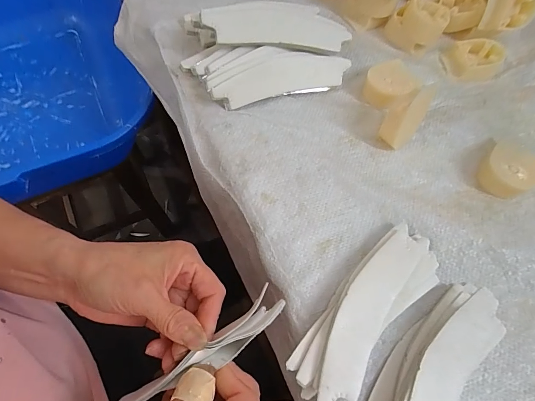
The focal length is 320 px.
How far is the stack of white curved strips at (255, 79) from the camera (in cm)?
34.8
